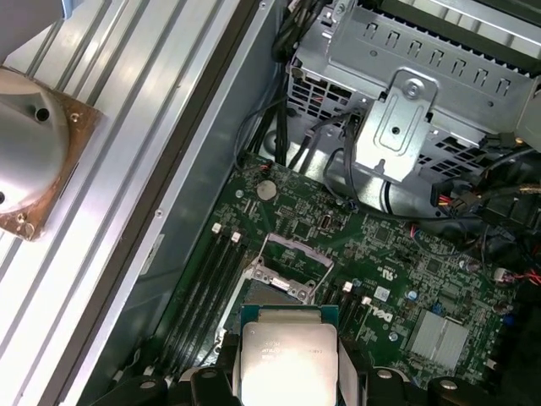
the circuit board located at column 406, row 255 → the socket located at column 275, row 287 length (inches) ... 5.2
the chip located at column 288, row 359 depth (inches) ... 5.7
closer to camera (the spot at pixel column 79, row 387 vs the circuit board located at column 406, row 255) ... spot at pixel column 79, row 387
the socket located at column 275, row 287 camera depth (inches) ... 12.8
